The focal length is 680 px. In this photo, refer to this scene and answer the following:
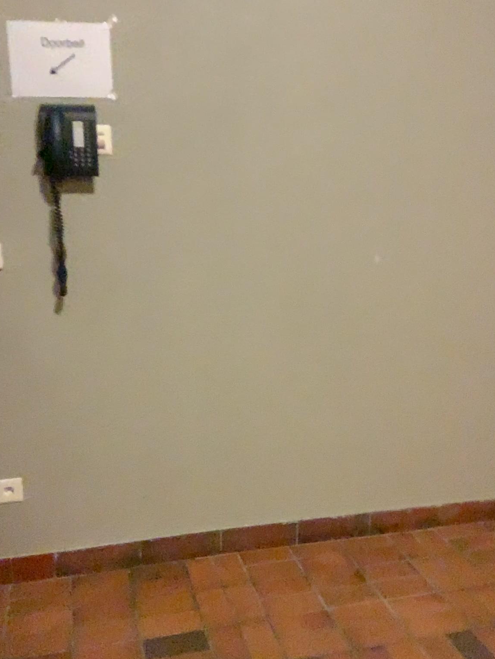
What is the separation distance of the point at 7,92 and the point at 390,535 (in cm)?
207

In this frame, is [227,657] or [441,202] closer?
[227,657]

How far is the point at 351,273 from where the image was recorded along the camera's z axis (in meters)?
2.45

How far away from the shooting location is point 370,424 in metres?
2.61

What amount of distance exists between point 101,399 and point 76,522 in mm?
463

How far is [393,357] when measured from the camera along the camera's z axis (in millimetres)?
2572

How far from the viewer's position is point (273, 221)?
233cm

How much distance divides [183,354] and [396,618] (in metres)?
1.11

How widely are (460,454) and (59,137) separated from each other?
1.92 metres

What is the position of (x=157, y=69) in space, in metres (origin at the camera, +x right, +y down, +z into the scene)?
(-0.28, -0.80, 2.12)

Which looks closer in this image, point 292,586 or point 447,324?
point 292,586

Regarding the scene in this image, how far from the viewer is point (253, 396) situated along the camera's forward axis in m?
2.45

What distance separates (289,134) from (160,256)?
0.59 m

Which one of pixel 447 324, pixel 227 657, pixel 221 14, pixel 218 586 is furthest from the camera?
pixel 447 324

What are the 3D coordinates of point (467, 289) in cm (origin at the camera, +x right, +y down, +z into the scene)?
(82, -15, 259)

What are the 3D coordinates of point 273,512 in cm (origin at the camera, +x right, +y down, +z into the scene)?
(10, 70, 259)

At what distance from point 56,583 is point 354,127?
6.08 feet

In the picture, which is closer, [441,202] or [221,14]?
[221,14]

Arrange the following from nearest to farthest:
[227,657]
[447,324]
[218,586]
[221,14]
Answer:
[227,657]
[221,14]
[218,586]
[447,324]

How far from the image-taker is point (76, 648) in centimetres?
202

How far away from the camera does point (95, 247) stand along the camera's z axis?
2.19 meters

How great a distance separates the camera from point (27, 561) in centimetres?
237

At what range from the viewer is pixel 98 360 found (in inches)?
89.7
